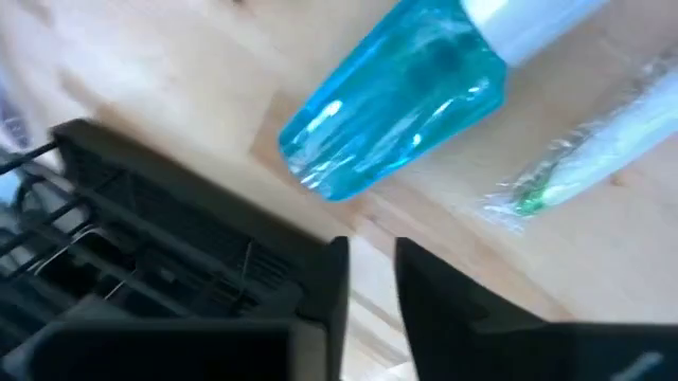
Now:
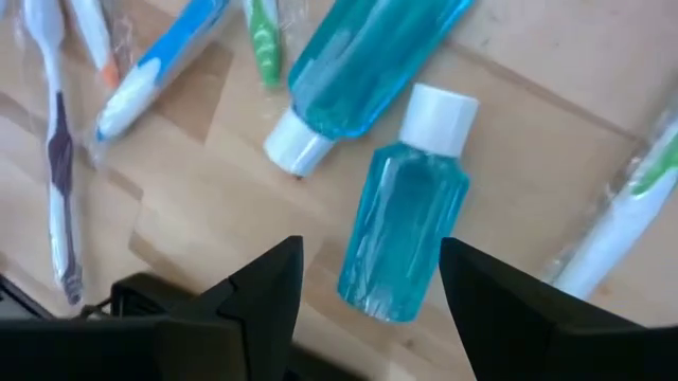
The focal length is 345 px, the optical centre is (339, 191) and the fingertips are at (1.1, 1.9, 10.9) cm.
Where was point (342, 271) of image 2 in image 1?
[287, 126]
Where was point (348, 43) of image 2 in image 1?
out of view
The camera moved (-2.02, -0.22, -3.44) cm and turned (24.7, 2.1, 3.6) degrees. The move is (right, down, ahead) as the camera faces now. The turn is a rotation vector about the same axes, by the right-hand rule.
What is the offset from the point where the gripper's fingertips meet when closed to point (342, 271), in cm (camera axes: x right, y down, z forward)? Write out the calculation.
Same point in image 1: (287, 126)
Lens distortion: small
Without the rotation = (287, 126) rotated by (-24.7, -2.1, -3.6) degrees = (274, 281)
Shift in x = 274 - 342 = -68 px
Pixels from centre = 274 - 339 = -65 px
Depth = (focal length · move right - pixels from centre · move ahead) / shift = (345 · (-2.02) - (-65) · (-3.44)) / (-68) = (-696.9 - 223.6) / (-68) = -920.5 / (-68) = 13.5 cm
Right of the camera = (x - centre x) · depth / focal length = (342 - 339) · 13.5 / 345 = 0.1 cm
Down from the camera = (y - centre y) · depth / focal length = (271 - 191) · 13.5 / 345 = 3.1 cm
From the fingertips = (right, down, depth) - fingertips = (0.1, 3.1, 13.5) - (1.1, 1.9, 10.9) = (-1.0, 1.2, 2.6) cm
Between the fingers? no
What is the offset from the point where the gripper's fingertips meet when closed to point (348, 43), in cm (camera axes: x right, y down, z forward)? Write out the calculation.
Same point in image 1: out of view, so can't triangulate
Estimated depth ≈ 11.5 cm
Right of the camera = (x - centre x) · depth / focal length = (348 - 339) · 11.5 / 345 = 0.3 cm
Down from the camera = (y - centre y) · depth / focal length = (43 - 191) · 11.5 / 345 = -4.9 cm
From the fingertips = (right, down, depth) - fingertips = (0.3, -4.9, 11.5) - (1.1, 1.9, 10.9) = (-0.8, -6.8, 0.6) cm
Between the fingers? no
